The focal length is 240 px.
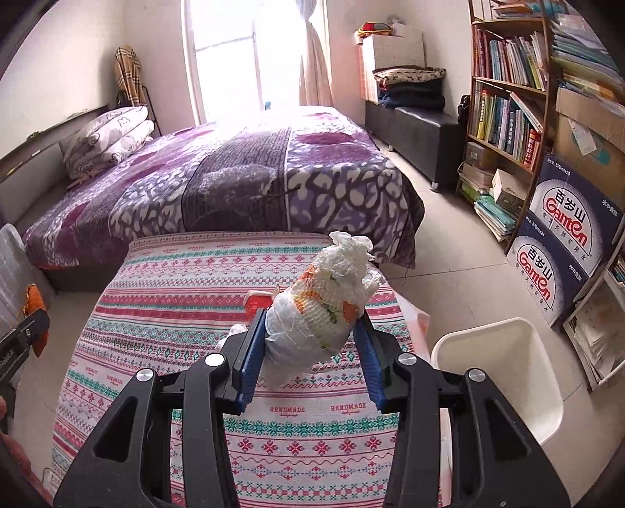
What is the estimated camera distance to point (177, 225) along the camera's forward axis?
20.54 inches

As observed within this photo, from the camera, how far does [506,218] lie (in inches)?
27.92

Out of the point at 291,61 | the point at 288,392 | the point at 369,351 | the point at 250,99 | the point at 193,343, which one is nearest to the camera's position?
the point at 369,351

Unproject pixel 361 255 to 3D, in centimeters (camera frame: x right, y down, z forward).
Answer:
(2.2, 0.0, 10.7)

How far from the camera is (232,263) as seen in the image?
0.42 metres

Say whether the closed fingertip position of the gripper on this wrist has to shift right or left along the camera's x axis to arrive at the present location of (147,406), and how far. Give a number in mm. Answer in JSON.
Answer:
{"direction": "left", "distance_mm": 49}

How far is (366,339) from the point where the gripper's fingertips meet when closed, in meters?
0.04

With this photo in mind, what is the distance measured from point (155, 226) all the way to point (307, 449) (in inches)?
23.04

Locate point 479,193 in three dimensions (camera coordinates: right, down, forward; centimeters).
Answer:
(75.8, -28.3, 87.8)

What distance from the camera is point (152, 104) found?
5.895 ft

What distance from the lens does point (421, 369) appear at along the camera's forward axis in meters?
0.07

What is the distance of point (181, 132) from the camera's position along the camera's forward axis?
148.3 cm

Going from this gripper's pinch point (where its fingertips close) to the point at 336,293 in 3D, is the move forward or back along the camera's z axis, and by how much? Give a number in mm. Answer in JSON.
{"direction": "back", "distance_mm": 28}

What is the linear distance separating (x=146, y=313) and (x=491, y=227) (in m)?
1.15

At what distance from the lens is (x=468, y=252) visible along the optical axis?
31.08 inches

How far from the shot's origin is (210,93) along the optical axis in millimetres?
1949

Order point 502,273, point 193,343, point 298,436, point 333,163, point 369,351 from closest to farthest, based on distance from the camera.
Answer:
point 369,351 → point 298,436 → point 193,343 → point 333,163 → point 502,273

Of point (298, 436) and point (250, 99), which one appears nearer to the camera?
point (298, 436)

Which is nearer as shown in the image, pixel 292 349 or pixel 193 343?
pixel 292 349

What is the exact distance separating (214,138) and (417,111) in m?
1.17

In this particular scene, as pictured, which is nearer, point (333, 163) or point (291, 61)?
point (333, 163)

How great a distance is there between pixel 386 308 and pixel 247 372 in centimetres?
29.5

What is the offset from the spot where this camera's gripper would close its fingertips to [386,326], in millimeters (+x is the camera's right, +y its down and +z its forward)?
(99, 60, 180)

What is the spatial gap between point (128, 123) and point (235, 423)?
191.3 centimetres

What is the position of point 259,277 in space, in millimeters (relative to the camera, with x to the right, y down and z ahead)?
(-87, 36, 390)

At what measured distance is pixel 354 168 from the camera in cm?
51.7

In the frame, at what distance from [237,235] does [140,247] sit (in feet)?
0.88
